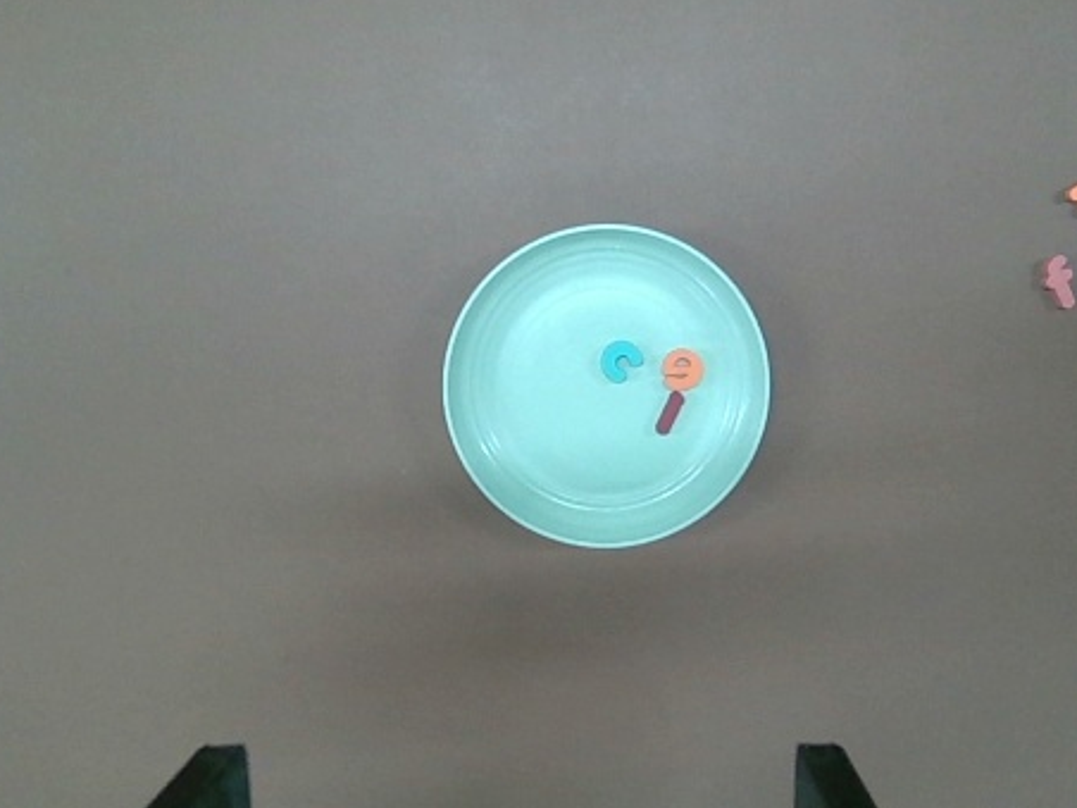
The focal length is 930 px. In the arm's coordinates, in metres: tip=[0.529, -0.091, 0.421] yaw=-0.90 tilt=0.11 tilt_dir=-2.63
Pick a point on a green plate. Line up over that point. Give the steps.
Green plate: at (558, 427)
Where the gripper would land: (578, 384)
Offset right in the image ≈ -0.013 m
Offset up in the image ≈ -0.026 m
Image right, in the arm's axes = (cos(yaw), sin(yaw)) = (cos(-0.90), sin(-0.90)) = (0.622, -0.783)
Image up, in the arm's axes = (-sin(yaw), cos(yaw)) = (0.783, 0.622)
Move = offset right × image right + offset up × image up = -0.013 × (0.622, -0.783) + (-0.026) × (0.783, 0.622) = (-0.028, -0.006) m
New position = tip + move = (0.529, -0.091) + (-0.028, -0.006) = (0.501, -0.097) m
Length of the move = √((-0.028)² + (-0.006)²) = 0.029 m
Lined up to begin with (within 0.02 m)? 0.029 ≥ 0.02, so no
